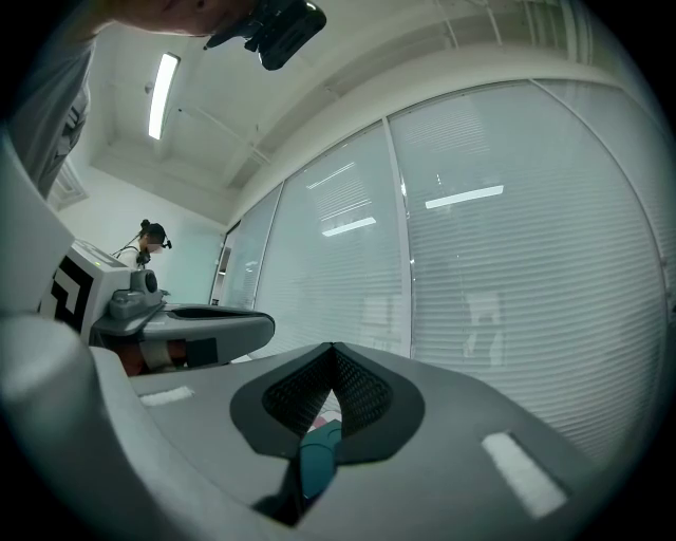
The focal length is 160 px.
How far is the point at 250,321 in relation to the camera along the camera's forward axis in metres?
0.11

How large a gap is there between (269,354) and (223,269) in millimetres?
2230

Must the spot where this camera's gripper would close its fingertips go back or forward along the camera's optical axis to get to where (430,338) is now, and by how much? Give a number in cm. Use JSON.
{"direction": "forward", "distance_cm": 30.8}

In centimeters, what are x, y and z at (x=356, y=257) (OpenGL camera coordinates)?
(7.5, 4.1, -65.7)

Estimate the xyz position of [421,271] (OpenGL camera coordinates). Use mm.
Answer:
(273, -13, -486)

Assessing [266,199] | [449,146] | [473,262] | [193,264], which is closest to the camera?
[473,262]

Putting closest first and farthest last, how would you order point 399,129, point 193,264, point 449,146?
point 449,146, point 399,129, point 193,264

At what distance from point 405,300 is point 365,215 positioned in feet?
1.32

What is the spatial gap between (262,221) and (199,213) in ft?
6.15

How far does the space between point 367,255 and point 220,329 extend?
22.72 inches

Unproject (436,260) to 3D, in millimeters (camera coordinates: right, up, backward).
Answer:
(315, 22, -464)

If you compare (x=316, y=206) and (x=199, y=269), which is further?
(x=199, y=269)

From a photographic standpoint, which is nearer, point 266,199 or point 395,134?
point 395,134

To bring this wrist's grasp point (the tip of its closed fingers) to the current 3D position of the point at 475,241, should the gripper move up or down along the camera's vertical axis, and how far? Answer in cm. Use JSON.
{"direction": "up", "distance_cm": 13.2}

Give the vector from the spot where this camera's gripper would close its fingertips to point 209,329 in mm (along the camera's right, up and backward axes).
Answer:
(-81, 10, 18)

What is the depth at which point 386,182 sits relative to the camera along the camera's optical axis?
2.177 feet

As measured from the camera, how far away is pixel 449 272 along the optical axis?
43.1cm

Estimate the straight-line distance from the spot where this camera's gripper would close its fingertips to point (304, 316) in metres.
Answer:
0.68

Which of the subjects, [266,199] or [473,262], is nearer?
[473,262]

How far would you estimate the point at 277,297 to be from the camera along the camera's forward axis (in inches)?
36.53

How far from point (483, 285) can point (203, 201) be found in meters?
3.58

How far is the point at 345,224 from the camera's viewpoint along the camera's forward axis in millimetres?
744

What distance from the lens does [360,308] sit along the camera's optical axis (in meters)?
0.58

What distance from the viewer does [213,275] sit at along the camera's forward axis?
91.39 inches

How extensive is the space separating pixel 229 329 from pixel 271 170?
2238mm

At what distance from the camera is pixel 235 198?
2.67 m

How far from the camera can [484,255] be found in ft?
1.23
